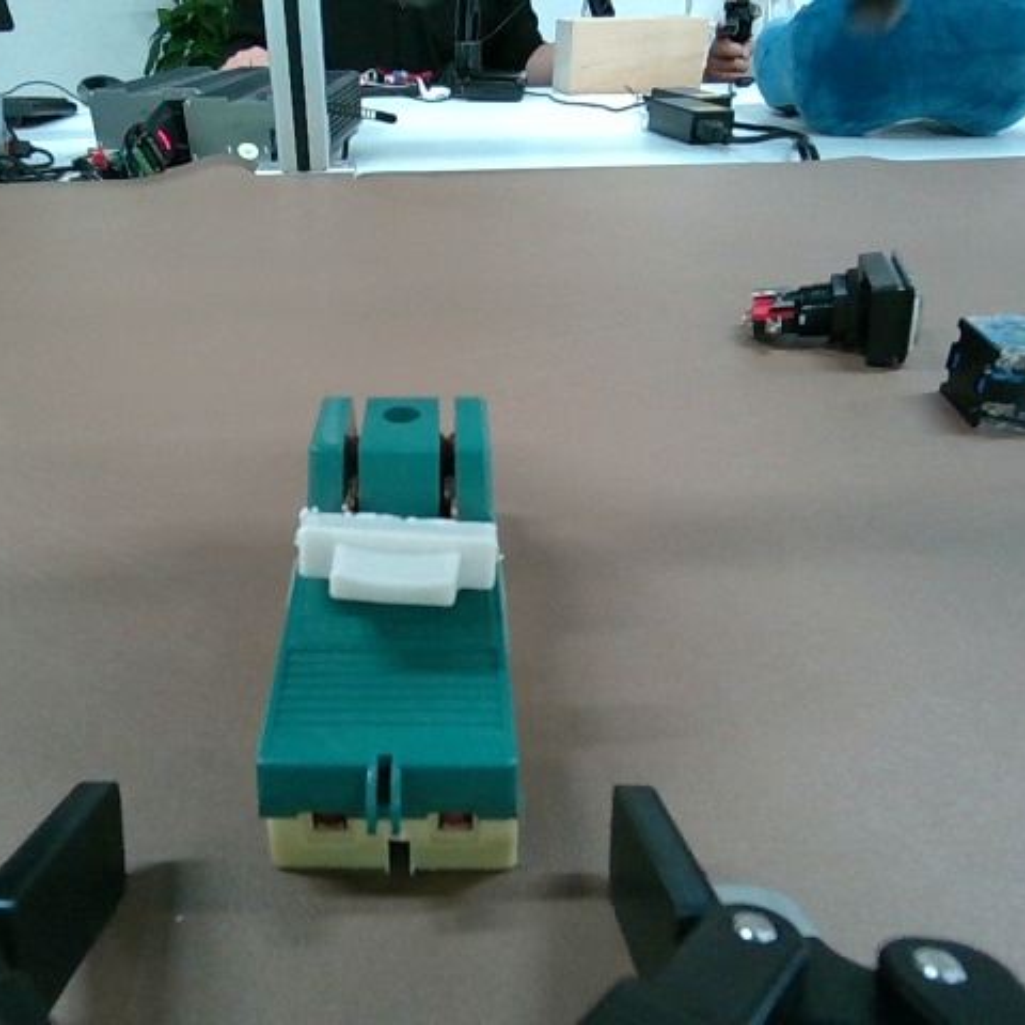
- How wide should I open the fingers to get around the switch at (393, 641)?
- The switch at (393, 641) has a width of 42mm.
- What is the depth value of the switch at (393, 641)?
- From where the picture was taken, the switch at (393, 641) is about 156mm away.
